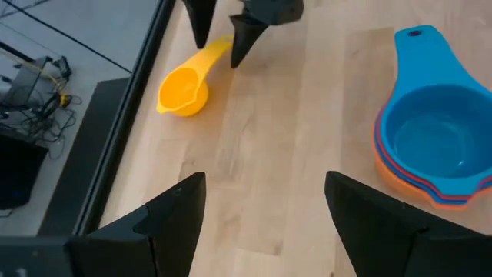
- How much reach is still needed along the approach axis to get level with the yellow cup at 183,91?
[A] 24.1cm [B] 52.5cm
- A
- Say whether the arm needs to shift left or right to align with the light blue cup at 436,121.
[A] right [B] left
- A
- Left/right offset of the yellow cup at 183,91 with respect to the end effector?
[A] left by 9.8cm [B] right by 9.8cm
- A
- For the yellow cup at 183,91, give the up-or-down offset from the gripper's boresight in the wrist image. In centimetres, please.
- Up by 0.4cm
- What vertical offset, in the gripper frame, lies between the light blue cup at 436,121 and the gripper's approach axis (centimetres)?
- Up by 0.4cm
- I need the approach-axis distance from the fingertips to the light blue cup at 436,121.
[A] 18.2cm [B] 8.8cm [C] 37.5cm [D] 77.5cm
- B
